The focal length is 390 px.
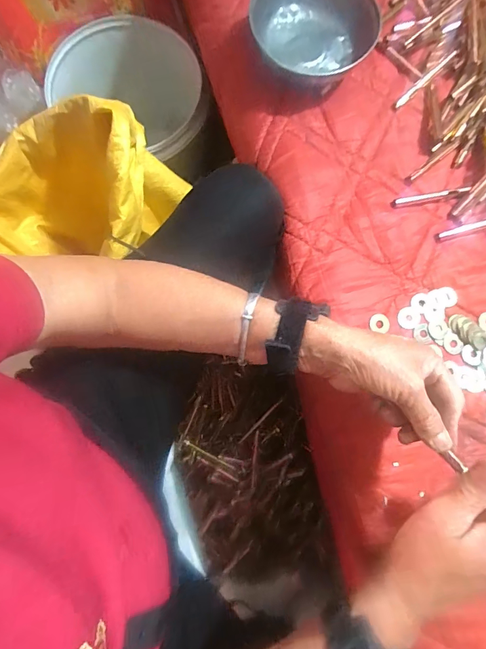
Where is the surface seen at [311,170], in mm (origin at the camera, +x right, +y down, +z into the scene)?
(77, -174, 430)

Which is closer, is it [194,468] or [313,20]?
[313,20]

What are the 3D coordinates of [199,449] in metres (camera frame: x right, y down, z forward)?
(-0.076, 0.217, 0.687)

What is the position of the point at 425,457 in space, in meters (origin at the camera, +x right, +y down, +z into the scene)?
(0.183, 0.132, 0.390)

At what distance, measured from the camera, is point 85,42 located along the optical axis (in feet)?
2.23

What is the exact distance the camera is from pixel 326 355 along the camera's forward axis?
1.020 feet

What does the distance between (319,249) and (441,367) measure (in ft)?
0.58

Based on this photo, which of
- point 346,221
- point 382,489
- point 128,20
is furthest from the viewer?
point 128,20

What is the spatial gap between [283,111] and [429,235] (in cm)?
22.0

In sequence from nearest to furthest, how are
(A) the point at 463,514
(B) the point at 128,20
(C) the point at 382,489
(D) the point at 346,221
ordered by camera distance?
(A) the point at 463,514
(C) the point at 382,489
(D) the point at 346,221
(B) the point at 128,20

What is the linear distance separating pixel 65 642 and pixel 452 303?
17.07 inches

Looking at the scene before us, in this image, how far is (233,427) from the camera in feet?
2.31

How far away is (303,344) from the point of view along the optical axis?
1.030ft

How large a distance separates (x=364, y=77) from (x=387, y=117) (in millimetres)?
58

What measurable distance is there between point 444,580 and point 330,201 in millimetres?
351

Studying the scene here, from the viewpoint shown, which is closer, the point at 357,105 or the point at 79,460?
the point at 79,460

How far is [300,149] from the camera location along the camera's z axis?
17.05 inches

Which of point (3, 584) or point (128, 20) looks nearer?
point (3, 584)

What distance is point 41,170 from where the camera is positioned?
1.824 ft

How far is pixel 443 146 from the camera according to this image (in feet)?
1.45

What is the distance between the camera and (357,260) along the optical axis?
41.9cm

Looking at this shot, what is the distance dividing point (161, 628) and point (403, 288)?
1.308ft

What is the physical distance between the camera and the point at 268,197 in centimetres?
38.4
